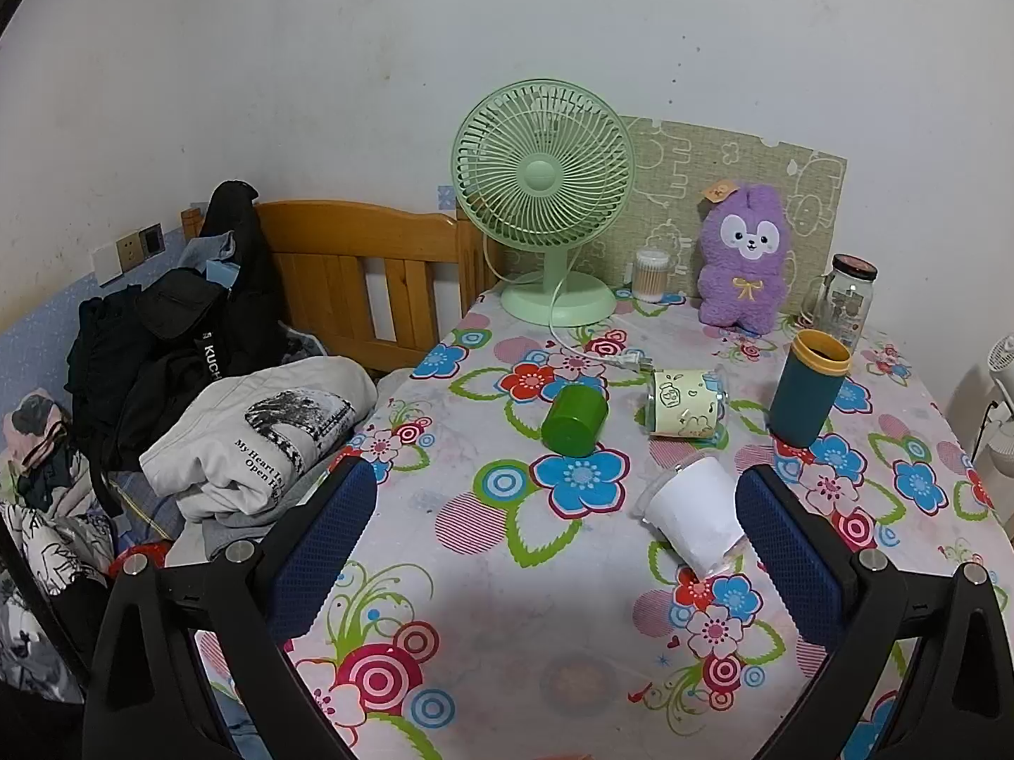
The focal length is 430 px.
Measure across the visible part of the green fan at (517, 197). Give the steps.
True size ~ 20.3 cm
Endpoints: (456, 189), (619, 212)
Size in pixels = sqrt((619 - 456)**2 + (212 - 189)**2) = 165 px
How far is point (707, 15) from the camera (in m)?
0.493
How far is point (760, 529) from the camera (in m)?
0.092
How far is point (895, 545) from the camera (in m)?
0.263
